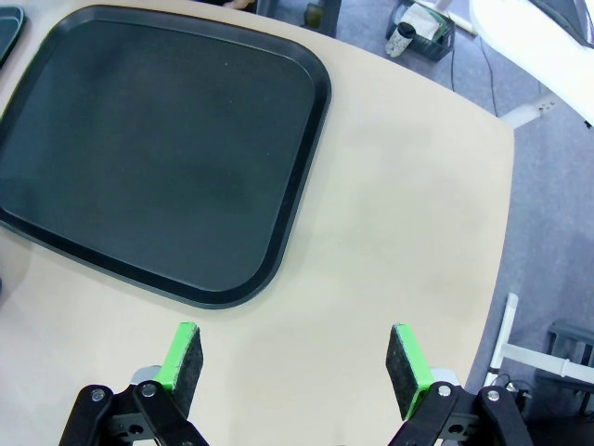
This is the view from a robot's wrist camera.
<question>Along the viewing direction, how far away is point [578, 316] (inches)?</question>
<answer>around 51.7 inches</answer>
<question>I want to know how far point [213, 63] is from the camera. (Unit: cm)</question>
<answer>around 30.0 centimeters</answer>
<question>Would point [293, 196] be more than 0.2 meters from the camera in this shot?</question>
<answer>yes</answer>
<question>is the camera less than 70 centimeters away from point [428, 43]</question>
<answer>no</answer>
